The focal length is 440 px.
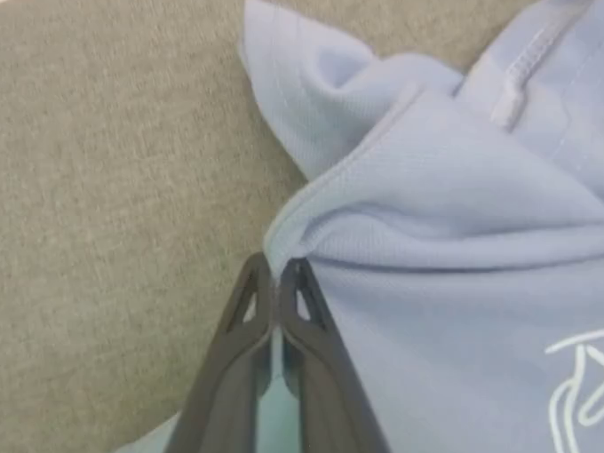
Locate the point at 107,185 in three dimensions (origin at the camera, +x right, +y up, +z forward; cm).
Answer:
(-6.2, 1.3, 13.5)

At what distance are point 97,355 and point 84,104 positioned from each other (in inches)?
3.22

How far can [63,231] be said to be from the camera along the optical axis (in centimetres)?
13.2

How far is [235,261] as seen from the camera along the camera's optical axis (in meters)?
0.130

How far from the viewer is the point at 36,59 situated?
5.70 inches

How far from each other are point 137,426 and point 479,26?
0.162 m

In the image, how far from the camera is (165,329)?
0.127 metres

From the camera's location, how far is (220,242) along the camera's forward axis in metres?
0.132

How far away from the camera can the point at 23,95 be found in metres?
0.142

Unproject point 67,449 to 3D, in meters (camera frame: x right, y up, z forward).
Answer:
(-0.070, -0.066, 0.122)

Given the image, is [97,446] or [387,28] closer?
[97,446]

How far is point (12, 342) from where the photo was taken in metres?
0.127

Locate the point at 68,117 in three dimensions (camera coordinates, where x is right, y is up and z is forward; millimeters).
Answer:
(-77, 36, 139)

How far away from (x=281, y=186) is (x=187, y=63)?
0.052m

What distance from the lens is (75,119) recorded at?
0.139m

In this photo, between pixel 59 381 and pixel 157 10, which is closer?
pixel 59 381

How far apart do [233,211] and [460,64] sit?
0.275ft

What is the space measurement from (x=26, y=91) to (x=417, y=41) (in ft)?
0.429

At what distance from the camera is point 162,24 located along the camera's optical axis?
0.146 m

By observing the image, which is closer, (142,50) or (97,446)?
(97,446)

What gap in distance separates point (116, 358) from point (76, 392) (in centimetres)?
1.6
